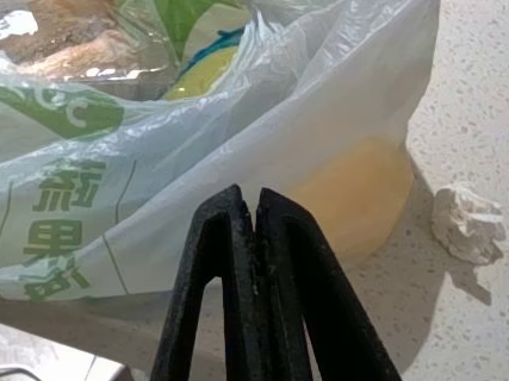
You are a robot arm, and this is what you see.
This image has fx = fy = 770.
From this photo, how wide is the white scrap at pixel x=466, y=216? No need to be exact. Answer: Around 4 centimetres across.
